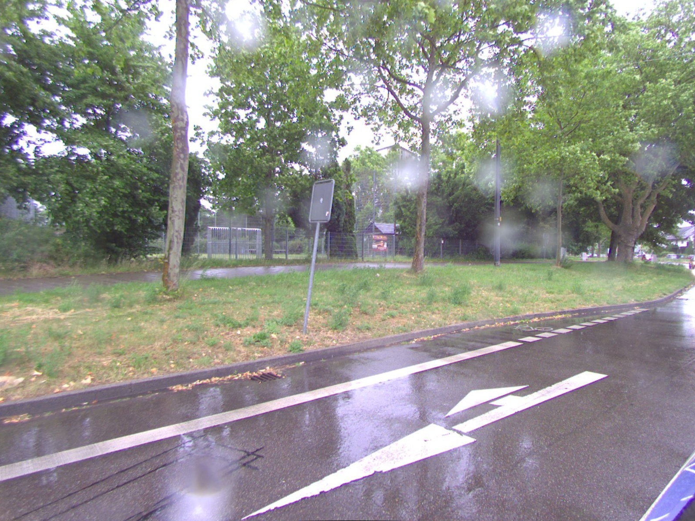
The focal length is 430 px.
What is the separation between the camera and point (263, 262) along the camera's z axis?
1831cm

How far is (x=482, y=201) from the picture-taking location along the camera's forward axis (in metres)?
30.5

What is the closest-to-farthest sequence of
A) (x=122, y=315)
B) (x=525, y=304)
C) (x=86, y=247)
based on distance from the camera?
(x=122, y=315) < (x=525, y=304) < (x=86, y=247)

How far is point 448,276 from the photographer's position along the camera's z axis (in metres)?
14.8

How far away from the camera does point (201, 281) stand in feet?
33.9

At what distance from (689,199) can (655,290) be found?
21237 mm

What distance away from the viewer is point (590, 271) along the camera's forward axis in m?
22.0

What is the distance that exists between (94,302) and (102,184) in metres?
7.61

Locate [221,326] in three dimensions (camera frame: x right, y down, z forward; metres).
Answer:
(-1.97, 1.00, 6.82)

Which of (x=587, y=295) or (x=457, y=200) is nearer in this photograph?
(x=587, y=295)

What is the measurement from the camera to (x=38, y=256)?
1251cm

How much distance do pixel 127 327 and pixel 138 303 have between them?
1.26m

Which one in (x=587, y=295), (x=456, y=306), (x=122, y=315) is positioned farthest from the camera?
(x=587, y=295)

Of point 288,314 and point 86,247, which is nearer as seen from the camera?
point 288,314

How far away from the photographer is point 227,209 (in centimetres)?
2067

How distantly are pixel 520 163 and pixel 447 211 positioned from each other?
7237 millimetres

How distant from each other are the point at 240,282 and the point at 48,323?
479cm

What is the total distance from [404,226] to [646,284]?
14676 mm

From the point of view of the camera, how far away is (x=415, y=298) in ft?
33.9

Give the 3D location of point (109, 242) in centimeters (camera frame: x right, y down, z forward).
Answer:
(-833, -61, 1525)

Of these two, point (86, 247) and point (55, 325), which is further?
point (86, 247)

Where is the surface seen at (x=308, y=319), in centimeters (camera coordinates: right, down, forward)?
(-69, 102, 779)

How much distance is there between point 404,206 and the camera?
30.1 metres
